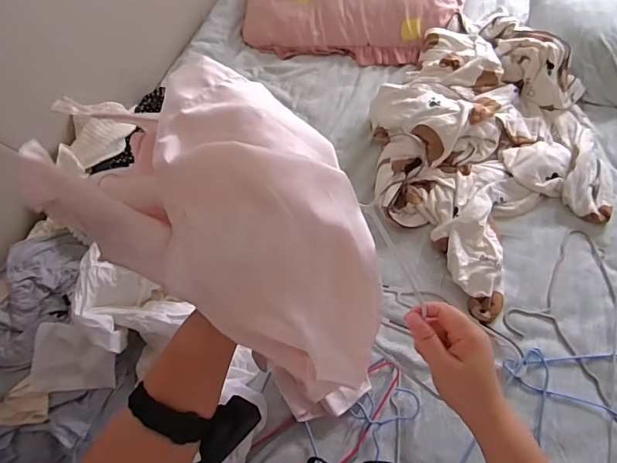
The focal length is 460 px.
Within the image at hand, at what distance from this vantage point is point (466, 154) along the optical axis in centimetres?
116.7

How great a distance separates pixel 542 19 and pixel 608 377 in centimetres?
105.2

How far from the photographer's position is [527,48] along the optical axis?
1.288 metres

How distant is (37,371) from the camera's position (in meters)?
0.913

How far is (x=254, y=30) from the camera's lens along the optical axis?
1482 mm

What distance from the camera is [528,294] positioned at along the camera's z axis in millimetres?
1037

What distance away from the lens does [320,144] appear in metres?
0.389

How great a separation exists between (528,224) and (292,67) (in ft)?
2.727

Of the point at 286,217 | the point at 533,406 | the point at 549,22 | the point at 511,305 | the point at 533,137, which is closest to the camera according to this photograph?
the point at 286,217

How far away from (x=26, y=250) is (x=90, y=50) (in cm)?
64.2

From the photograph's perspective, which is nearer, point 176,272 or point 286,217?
point 286,217

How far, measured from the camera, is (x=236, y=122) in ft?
1.203

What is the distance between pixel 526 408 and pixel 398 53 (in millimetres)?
1041

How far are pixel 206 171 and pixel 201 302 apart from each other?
11.6cm

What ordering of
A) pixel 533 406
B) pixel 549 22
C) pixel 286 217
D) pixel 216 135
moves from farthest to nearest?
pixel 549 22 > pixel 533 406 > pixel 216 135 > pixel 286 217

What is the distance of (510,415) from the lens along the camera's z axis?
16.67 inches

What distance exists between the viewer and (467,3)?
61.82 inches

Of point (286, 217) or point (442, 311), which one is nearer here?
point (286, 217)

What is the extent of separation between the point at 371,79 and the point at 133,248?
3.786 ft

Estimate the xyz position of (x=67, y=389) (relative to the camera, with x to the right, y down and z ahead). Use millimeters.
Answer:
(-486, 318, 913)

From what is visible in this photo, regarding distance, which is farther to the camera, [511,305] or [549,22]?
[549,22]

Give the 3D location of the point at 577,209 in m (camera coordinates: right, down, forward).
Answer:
(0.648, -0.053, 1.121)

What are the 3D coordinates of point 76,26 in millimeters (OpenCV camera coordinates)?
(-645, -568, 1262)
